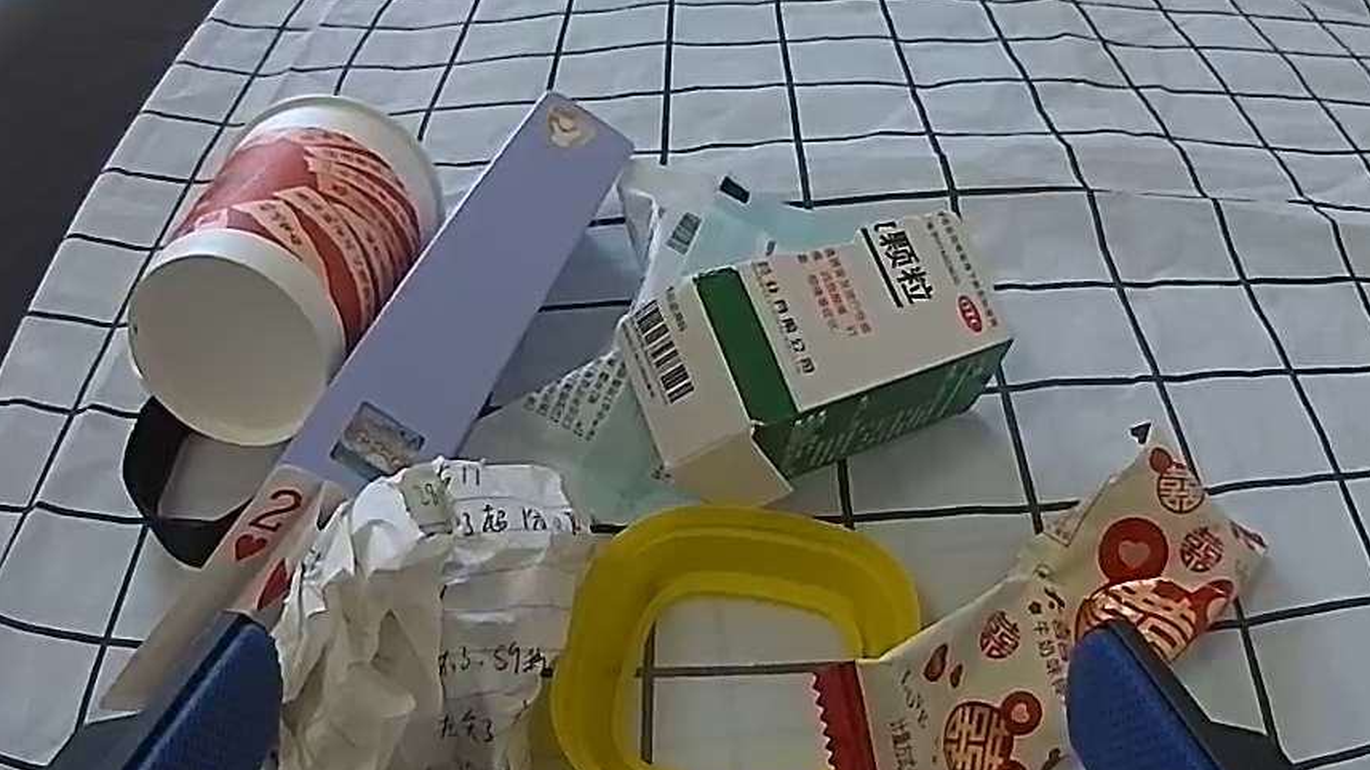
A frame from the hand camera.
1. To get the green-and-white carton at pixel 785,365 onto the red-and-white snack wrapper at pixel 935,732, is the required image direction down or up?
Down
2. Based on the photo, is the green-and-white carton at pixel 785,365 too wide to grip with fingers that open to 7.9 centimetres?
No
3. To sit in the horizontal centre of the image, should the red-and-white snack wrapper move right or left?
Left
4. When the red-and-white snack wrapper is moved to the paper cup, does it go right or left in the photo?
Left
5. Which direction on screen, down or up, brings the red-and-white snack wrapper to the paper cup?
Up
